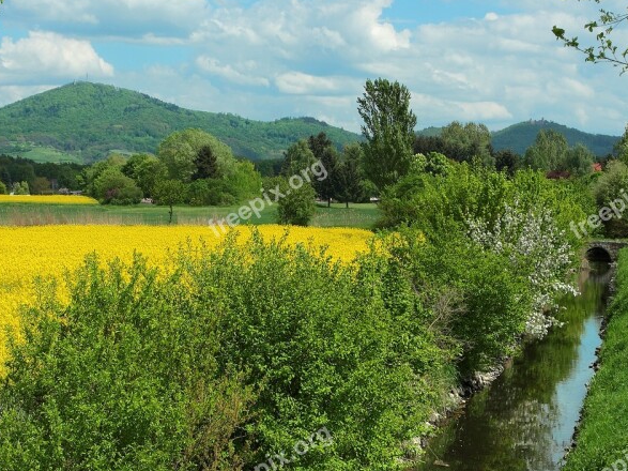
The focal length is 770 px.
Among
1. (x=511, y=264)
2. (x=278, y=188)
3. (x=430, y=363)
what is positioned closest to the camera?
(x=430, y=363)

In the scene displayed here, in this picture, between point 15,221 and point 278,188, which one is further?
point 278,188

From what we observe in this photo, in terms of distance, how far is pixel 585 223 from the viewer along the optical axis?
40.9m

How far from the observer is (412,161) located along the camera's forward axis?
67219 millimetres

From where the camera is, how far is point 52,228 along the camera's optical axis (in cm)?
3874

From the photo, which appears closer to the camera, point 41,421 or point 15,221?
point 41,421

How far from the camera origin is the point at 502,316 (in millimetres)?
22363

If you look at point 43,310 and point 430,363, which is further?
point 430,363

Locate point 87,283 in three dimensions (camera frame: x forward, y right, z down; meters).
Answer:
(11.49, -3.40, 0.71)

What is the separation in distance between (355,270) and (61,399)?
807 centimetres

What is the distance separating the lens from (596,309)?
38454 mm

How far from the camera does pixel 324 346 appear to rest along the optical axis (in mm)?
12186

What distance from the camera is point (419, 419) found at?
14.9 metres

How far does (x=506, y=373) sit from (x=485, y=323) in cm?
421

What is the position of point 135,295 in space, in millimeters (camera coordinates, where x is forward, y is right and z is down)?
(11923, -2778, 940)

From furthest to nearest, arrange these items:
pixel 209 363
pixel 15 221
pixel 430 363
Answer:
pixel 15 221 → pixel 430 363 → pixel 209 363

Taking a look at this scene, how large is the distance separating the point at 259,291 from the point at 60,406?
14.4 feet

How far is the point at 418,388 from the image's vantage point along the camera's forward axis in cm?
1564

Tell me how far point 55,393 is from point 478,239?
20.2 meters

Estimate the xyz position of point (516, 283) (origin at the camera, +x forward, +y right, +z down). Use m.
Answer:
(22.96, 5.98, 1.41)

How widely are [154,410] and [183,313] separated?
130 inches

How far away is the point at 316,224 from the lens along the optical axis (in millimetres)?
60333

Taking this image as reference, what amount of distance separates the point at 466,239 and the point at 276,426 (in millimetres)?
15339
